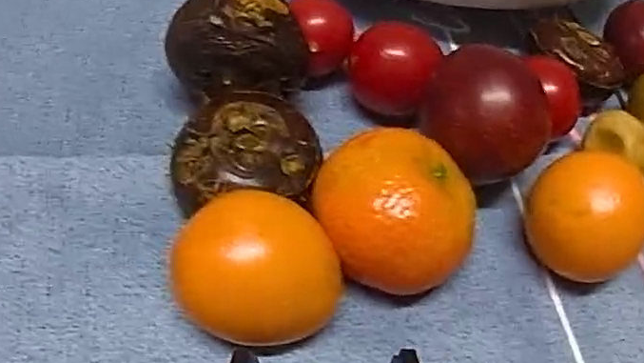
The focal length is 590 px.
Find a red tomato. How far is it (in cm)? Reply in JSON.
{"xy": [390, 64], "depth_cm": 17.3}
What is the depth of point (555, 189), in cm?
14.9
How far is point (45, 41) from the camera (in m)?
0.19
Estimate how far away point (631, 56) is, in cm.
20.5
